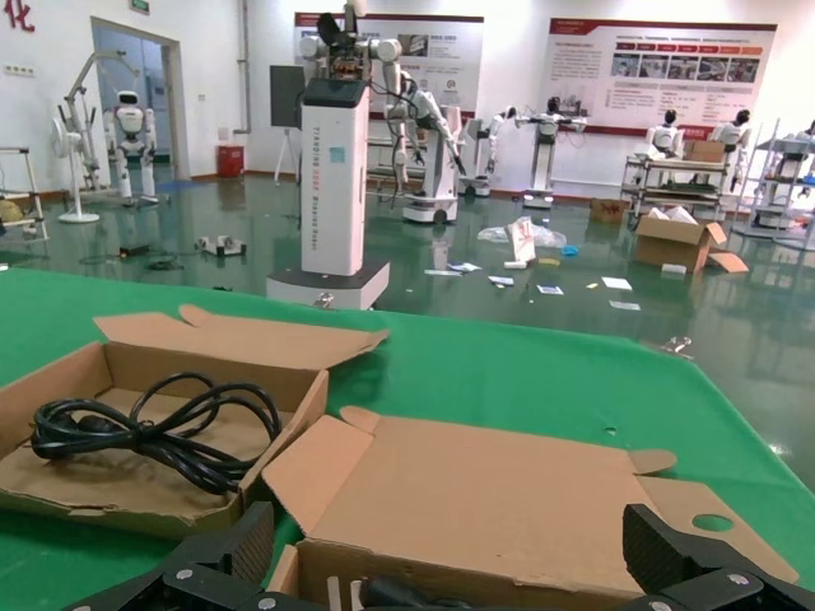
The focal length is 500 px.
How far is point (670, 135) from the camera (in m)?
5.699
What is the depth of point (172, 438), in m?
0.397
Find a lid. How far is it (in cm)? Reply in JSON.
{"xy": [245, 340], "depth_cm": 64.1}
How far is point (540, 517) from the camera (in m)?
0.352
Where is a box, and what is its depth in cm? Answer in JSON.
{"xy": [117, 489], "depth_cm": 38.9}
